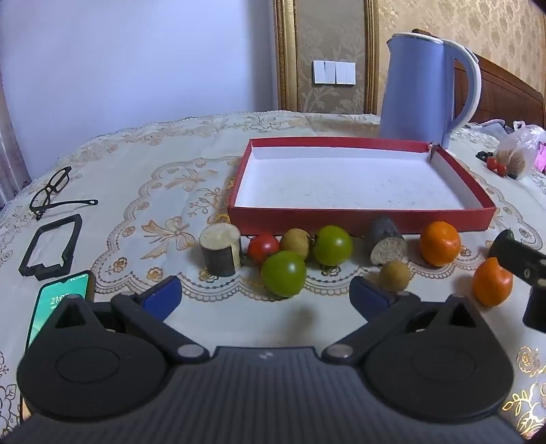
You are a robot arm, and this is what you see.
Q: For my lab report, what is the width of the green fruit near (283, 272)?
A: 1.3 inches
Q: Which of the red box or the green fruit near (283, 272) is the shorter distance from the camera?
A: The green fruit
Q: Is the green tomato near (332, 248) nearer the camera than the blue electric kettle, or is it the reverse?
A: The green tomato
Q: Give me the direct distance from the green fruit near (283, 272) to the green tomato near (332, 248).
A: 1.9 inches
